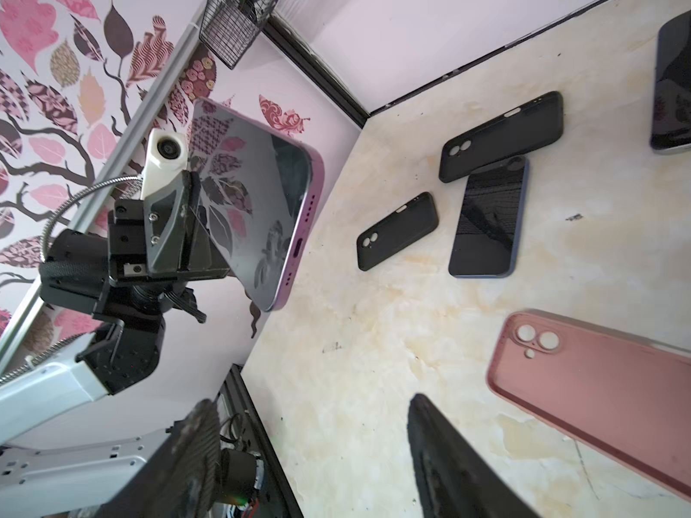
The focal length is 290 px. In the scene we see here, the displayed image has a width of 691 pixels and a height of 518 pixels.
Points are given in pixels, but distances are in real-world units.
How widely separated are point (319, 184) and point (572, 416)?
260 millimetres

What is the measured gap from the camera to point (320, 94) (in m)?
0.773

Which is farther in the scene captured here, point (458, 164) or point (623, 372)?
point (458, 164)

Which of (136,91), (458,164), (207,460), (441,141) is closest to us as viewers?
(207,460)

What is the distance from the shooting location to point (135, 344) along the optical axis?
281 millimetres

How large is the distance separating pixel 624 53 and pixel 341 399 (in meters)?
0.498

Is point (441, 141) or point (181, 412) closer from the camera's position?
point (441, 141)

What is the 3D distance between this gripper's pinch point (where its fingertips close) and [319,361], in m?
0.406

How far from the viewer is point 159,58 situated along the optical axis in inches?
22.31

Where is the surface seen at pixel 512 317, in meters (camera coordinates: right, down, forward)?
(0.156, 0.051, 0.300)

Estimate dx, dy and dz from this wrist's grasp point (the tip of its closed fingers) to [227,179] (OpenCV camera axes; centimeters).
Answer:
(-5.1, -8.6, 5.2)

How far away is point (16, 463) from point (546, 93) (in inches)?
30.06

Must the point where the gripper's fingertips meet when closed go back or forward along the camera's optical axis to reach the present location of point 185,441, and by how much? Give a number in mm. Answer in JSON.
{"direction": "back", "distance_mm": 25}

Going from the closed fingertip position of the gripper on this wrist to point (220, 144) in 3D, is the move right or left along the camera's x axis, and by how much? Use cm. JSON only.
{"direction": "left", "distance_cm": 5.7}

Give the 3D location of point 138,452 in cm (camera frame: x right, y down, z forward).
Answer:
(-26.9, 23.5, 35.7)

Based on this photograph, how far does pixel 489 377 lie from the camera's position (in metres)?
0.292

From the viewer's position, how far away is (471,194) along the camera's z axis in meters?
0.395

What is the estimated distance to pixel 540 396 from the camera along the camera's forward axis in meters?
0.260

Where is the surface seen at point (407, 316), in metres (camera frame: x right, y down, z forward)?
(0.078, 0.068, 0.394)

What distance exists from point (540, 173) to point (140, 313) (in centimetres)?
45.8

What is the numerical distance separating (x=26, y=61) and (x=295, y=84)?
54.4 centimetres

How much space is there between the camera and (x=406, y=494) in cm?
29.9

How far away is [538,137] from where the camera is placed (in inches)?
14.32

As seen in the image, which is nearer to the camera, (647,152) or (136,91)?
(647,152)

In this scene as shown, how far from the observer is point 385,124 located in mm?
700

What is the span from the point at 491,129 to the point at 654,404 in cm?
33.3

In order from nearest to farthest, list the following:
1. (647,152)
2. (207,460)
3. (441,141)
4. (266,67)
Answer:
(207,460) → (647,152) → (441,141) → (266,67)
